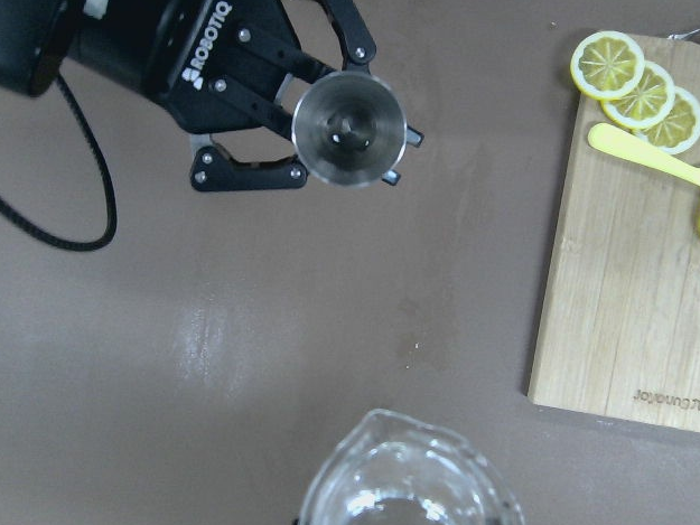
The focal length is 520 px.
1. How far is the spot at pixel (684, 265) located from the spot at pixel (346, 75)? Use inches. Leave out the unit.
14.6
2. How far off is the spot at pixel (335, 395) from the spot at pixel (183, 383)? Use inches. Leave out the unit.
5.8
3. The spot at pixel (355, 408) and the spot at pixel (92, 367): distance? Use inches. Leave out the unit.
10.1
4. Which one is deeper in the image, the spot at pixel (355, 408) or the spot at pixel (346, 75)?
spot at pixel (355, 408)
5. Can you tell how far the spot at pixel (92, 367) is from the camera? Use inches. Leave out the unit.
19.8
